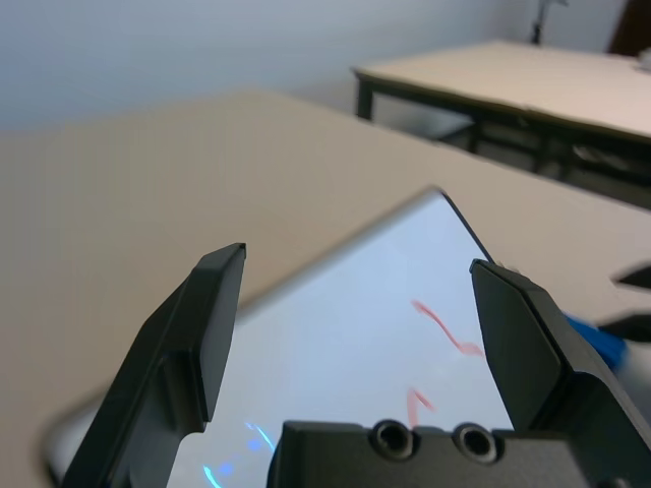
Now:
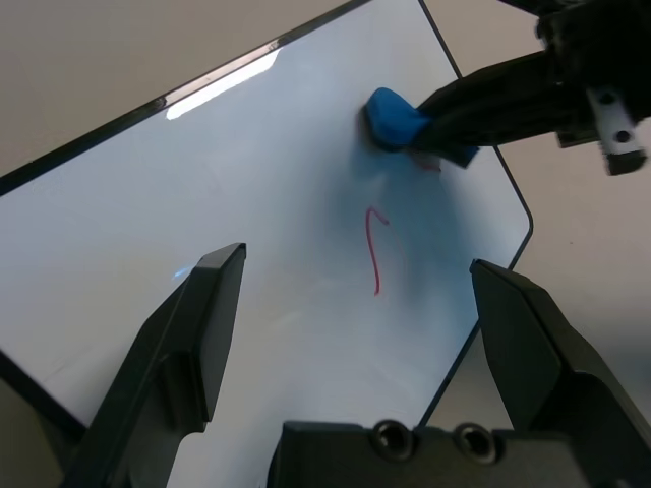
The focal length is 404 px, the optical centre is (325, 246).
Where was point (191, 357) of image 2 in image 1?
on the gripper
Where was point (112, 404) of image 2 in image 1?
on the gripper
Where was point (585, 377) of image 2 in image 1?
on the gripper
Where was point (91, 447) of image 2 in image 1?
on the gripper
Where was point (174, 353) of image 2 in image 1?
on the gripper
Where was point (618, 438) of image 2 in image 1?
on the gripper
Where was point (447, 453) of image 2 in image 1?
on the gripper
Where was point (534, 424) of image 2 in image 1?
on the gripper
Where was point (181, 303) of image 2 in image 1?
on the gripper
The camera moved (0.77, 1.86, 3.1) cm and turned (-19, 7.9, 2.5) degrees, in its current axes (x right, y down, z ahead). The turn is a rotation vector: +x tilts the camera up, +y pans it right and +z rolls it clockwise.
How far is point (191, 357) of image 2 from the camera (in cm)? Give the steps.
In image 1: it moves with the camera, so can't triangulate
Depth ≈ 7.7 cm
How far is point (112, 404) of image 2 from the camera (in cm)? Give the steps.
In image 1: it moves with the camera, so can't triangulate
Depth ≈ 6.6 cm
